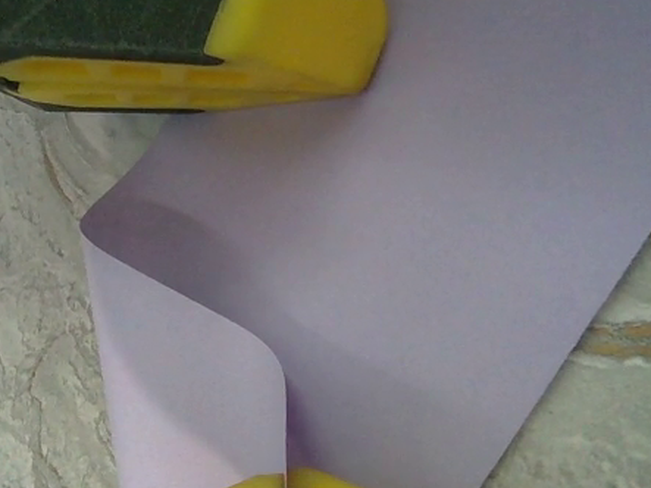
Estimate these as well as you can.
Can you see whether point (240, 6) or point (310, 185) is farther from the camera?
point (310, 185)
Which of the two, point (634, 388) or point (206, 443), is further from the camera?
point (206, 443)
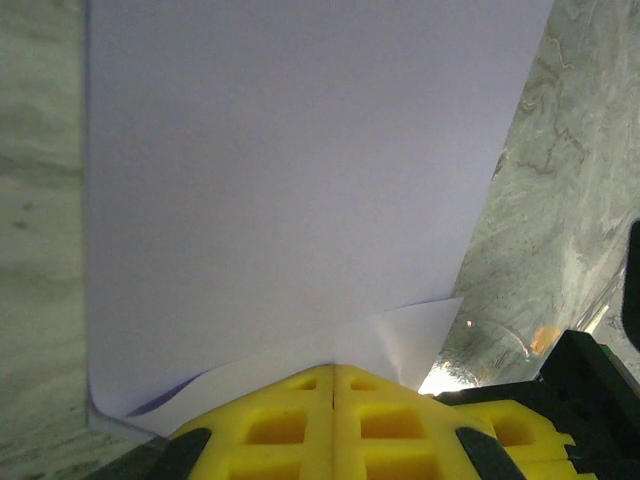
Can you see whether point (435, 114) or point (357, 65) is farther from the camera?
point (435, 114)
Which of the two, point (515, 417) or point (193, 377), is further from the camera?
point (515, 417)
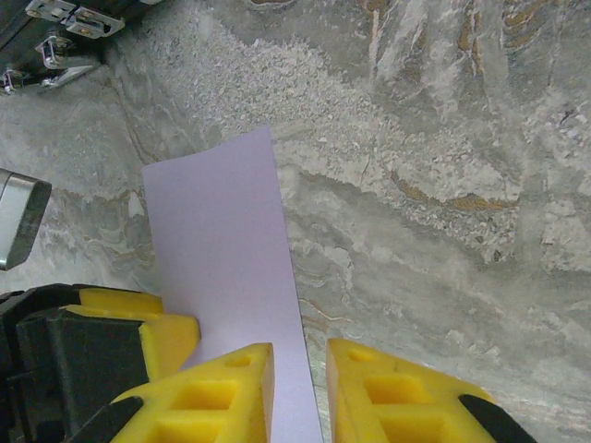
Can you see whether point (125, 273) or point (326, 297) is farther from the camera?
point (125, 273)
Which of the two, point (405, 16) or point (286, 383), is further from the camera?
point (286, 383)
